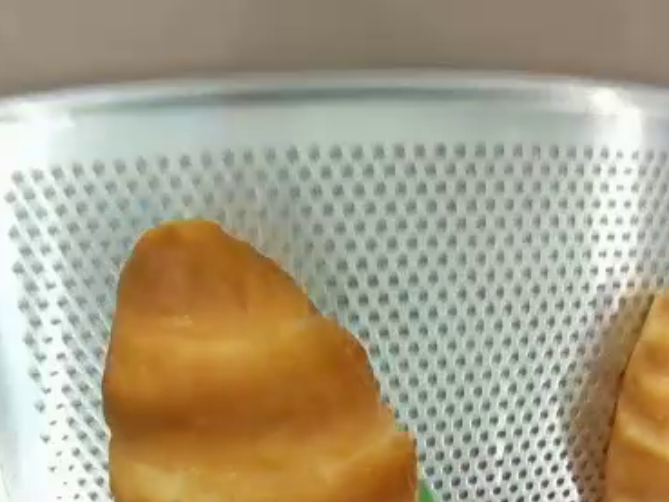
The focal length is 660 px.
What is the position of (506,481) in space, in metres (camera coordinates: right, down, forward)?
(0.080, 0.102, 0.277)

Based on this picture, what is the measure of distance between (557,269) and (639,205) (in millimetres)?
49

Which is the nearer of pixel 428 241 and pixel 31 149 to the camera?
pixel 31 149

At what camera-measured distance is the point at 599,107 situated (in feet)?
0.837

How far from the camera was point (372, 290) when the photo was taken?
0.835ft

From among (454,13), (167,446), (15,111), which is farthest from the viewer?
(454,13)

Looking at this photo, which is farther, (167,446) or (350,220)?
(350,220)

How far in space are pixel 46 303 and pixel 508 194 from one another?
18.8 centimetres

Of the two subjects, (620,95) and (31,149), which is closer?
(31,149)

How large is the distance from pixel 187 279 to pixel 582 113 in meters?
0.212

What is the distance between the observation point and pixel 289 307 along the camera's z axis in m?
0.098

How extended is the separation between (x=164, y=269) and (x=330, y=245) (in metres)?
0.157

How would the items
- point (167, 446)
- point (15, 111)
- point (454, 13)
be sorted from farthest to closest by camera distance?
point (454, 13) → point (15, 111) → point (167, 446)

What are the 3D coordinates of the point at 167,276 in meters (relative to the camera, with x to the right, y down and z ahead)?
(-0.025, 0.004, 0.096)

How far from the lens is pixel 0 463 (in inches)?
9.55

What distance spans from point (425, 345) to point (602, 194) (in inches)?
3.92

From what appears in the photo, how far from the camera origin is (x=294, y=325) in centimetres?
9.6

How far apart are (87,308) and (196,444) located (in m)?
0.168

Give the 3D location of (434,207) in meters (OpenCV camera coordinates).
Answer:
(0.039, -0.017, 0.255)

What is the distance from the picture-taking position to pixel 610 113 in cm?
25.7

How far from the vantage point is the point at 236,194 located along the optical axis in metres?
0.243

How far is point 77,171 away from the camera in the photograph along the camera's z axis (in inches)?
9.14

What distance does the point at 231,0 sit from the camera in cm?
23.2
